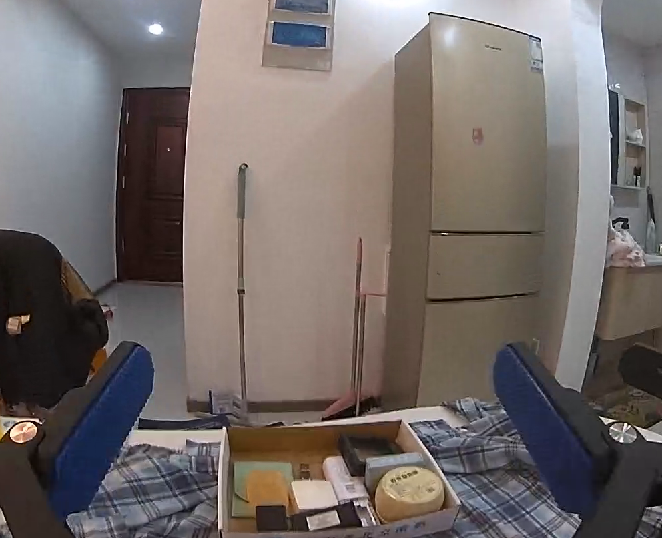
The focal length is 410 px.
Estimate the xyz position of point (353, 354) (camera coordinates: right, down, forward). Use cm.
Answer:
(9.4, 36.4, 171.4)

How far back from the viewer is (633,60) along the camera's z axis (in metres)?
2.036

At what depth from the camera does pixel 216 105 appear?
166.2 cm

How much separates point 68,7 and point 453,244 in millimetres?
3203

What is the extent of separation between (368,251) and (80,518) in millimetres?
1675

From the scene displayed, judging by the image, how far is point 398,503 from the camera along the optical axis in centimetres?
36.1

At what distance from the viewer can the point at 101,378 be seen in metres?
0.089

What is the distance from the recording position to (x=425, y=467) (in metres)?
0.446

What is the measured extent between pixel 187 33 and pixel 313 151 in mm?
2348

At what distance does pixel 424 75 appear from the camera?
1.406 metres

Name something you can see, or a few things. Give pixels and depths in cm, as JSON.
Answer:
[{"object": "white square block", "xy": [313, 494], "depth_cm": 40.0}, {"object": "black jacket", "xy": [5, 301], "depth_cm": 113.1}, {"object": "round yellow tin", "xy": [408, 485], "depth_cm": 38.6}, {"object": "fridge", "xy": [471, 201], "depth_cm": 141.7}, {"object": "mop", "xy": [241, 281], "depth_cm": 177.9}]

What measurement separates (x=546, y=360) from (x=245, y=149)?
174.5cm

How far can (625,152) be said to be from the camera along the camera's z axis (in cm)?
209.6

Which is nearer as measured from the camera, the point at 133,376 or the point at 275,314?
the point at 133,376

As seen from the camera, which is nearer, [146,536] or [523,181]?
[146,536]

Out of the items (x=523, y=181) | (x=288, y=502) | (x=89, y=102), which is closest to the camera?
(x=288, y=502)

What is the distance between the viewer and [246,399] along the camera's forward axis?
1885 millimetres

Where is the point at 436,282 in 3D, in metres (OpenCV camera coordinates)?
(0.383, 0.054, 1.457)
